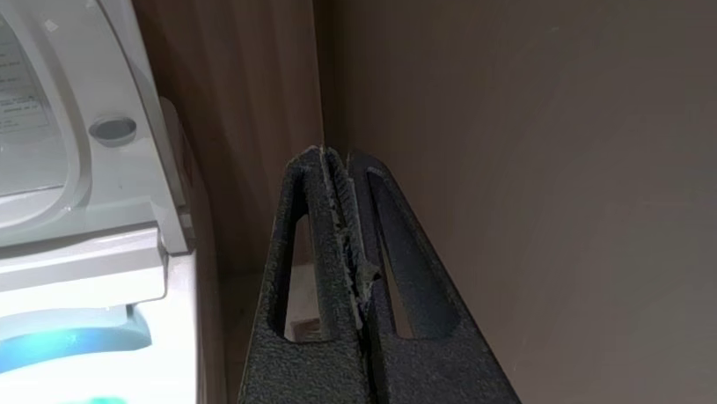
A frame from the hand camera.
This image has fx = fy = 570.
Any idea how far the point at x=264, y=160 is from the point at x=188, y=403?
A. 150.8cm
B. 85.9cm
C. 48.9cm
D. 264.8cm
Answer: C
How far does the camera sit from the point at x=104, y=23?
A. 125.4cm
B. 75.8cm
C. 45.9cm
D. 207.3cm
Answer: C
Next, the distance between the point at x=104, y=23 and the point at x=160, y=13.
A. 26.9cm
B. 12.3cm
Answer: A
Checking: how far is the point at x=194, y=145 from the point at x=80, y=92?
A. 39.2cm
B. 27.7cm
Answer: A
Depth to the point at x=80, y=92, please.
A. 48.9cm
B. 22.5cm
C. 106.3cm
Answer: A
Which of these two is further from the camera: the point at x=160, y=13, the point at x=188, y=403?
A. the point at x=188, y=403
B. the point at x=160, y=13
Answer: B
